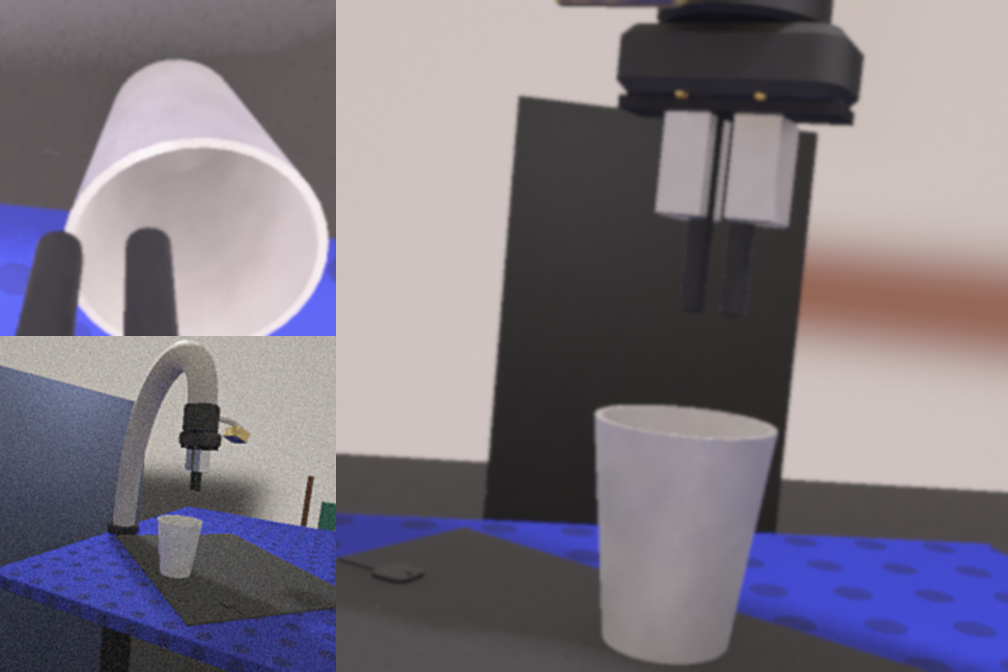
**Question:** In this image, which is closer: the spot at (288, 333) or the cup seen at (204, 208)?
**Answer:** The cup seen at (204, 208)

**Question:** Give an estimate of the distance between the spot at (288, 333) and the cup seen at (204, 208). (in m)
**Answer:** About 0.134 m

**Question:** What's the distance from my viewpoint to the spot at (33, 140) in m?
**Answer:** About 0.298 m

